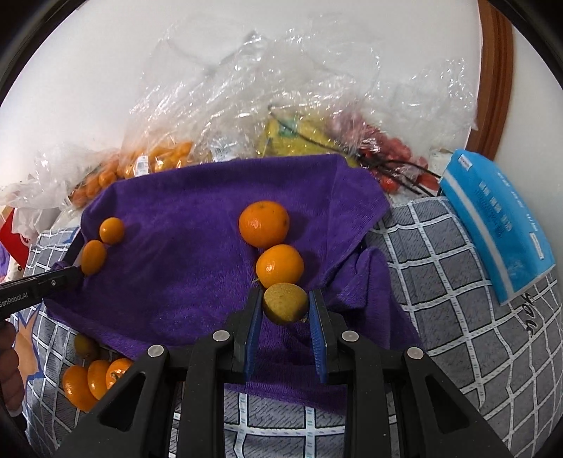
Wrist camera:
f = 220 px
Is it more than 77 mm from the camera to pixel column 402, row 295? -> yes
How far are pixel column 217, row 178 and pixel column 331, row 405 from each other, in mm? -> 239 mm
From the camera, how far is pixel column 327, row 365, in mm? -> 65 mm
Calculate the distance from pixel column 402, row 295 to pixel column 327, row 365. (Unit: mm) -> 112 mm
